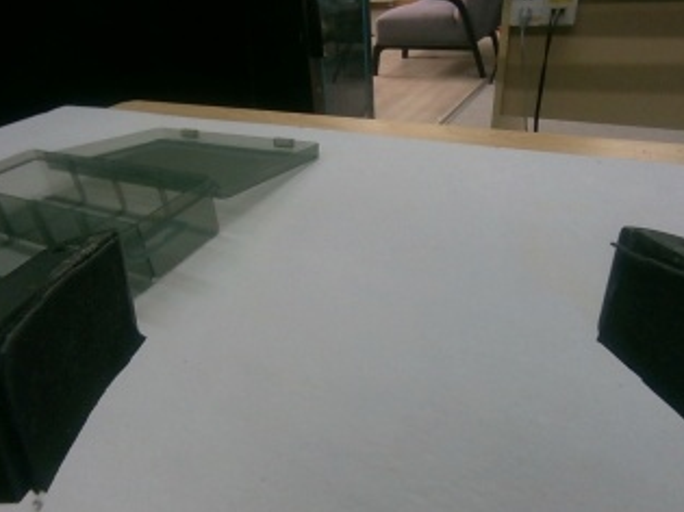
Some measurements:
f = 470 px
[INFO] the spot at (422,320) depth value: 23.7 centimeters.
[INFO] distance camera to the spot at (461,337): 22.5 centimeters.
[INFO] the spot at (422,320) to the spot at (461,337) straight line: 2.1 centimeters.
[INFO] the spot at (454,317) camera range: 23.6 centimeters.
